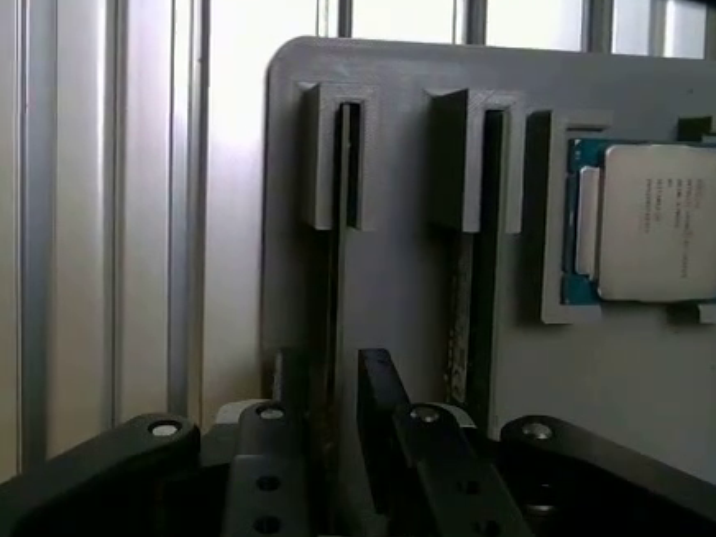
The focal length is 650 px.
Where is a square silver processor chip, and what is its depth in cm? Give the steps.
Pixel: (664, 192)
Edges: (661, 300), (666, 144)
Size in the image = sqrt((666 - 661)^2 + (300 - 144)^2) = 156 px
Actual size ≈ 4.2 cm
Depth = focal length * actual size / size in the image = 650 * 4.2 / 156 = 17.5 cm
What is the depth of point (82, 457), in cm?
9.5
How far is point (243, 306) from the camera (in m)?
0.18
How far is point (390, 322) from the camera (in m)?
0.18
